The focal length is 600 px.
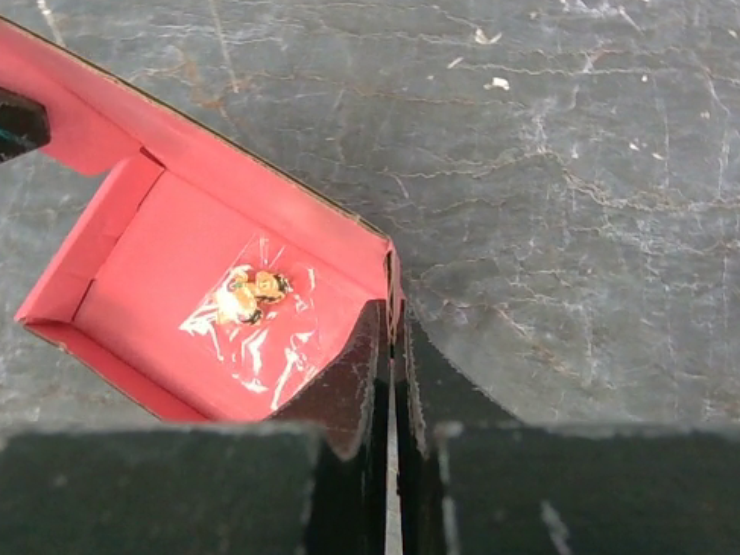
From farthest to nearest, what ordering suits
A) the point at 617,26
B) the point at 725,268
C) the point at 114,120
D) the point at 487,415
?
the point at 617,26
the point at 725,268
the point at 114,120
the point at 487,415

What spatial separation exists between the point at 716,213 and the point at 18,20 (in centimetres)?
34.6

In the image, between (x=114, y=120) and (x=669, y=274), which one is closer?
(x=114, y=120)

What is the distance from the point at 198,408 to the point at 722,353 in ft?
0.68

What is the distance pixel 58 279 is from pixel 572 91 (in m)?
0.23

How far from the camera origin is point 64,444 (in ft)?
0.12

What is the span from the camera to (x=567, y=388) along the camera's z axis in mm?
233

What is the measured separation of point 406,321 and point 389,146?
0.15 meters

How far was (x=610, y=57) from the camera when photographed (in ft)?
0.84

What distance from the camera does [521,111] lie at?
25.6cm

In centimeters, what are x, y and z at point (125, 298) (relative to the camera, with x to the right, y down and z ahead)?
(-10.0, 0.9, 25.0)

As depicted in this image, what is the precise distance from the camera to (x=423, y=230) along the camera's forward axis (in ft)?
0.83

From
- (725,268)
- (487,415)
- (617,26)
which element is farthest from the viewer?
(617,26)

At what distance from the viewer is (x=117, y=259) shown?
252 mm

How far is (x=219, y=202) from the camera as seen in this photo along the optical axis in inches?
9.51

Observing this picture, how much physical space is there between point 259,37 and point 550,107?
142mm

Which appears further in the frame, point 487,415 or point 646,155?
point 646,155

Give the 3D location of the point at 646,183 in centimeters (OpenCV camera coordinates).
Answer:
(11.7, -4.0, 24.3)

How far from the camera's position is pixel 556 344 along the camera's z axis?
0.778ft

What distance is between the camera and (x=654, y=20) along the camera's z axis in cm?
25.6

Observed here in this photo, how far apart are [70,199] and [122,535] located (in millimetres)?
282

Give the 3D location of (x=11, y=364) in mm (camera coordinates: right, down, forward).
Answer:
(-157, 38, 268)
